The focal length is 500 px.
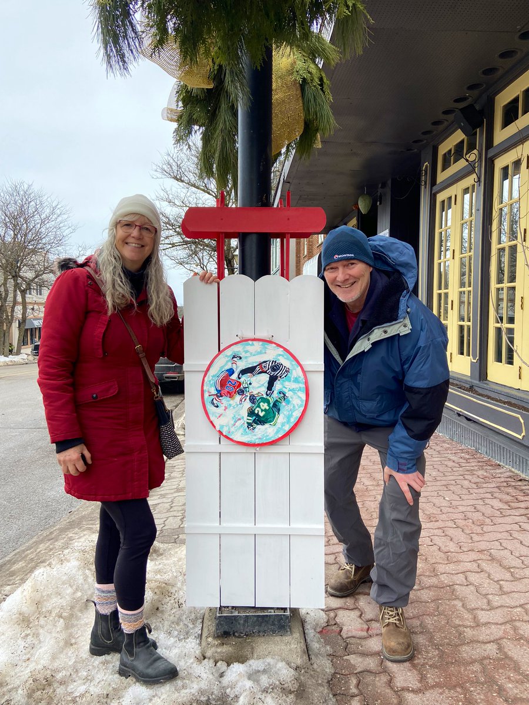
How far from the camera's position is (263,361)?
6.51 feet

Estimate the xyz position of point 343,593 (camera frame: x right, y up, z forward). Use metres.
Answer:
(0.42, -1.27, 2.63)

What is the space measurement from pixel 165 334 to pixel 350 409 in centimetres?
92

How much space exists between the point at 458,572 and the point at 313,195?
8272 mm

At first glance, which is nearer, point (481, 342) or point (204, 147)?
point (204, 147)

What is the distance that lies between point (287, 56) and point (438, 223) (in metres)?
4.90

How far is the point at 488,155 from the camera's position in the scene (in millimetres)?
5461

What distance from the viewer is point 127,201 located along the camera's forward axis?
6.40ft

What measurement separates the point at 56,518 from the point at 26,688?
2626mm

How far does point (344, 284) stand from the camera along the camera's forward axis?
214 cm

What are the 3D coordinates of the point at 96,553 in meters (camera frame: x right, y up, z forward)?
(-0.72, -0.86, 2.14)

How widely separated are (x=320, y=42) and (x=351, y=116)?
141 inches

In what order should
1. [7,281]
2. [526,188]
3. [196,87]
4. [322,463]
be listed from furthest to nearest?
[7,281]
[526,188]
[196,87]
[322,463]

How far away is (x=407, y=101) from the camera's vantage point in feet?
18.4

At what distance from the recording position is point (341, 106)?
5.62 metres

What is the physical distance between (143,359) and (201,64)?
135cm

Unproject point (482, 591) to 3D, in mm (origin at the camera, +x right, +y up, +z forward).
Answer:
(1154, -1269, 2650)

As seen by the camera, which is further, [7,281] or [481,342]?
[7,281]

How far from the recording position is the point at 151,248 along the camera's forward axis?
6.71 feet

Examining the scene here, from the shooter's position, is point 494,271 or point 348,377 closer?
point 348,377

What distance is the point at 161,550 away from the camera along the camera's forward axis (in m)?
3.12

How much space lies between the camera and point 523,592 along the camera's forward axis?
264 cm

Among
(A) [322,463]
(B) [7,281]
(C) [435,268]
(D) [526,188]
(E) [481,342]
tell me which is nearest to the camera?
(A) [322,463]
